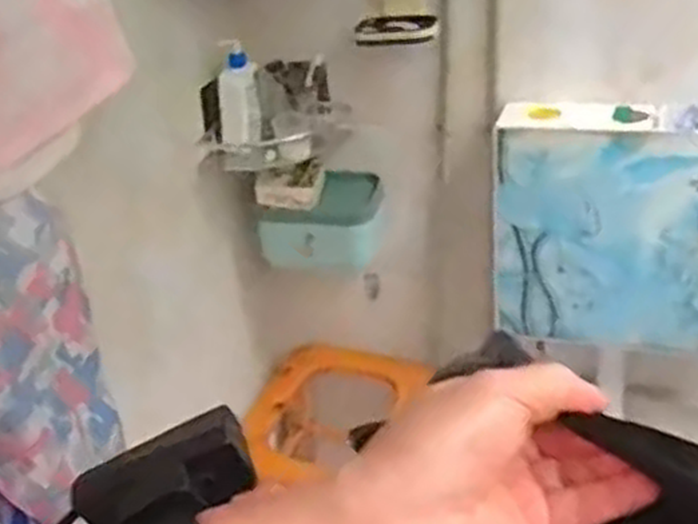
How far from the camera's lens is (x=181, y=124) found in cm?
142.3

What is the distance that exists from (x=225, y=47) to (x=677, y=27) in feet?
2.097

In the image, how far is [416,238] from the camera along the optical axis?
165.0cm

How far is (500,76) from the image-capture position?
1.406m

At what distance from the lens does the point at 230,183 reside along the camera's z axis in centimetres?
151.0

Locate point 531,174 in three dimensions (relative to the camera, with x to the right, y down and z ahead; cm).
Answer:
(27.6, -13.4, 142.1)

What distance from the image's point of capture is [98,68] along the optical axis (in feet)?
2.845

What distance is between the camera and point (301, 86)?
1452mm

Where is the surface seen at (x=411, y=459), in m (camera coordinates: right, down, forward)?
(0.022, 0.070, 0.335)

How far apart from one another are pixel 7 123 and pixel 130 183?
25.01 inches

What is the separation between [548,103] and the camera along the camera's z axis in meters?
1.388

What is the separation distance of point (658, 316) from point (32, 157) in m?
1.000

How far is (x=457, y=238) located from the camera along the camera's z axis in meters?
1.618

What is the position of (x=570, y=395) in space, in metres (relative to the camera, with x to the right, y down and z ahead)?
(0.087, 0.052, 0.373)

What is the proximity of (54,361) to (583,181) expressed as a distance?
852 mm

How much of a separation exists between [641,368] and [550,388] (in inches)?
56.27

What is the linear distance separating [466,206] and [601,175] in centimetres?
26.8

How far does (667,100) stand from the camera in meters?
1.326
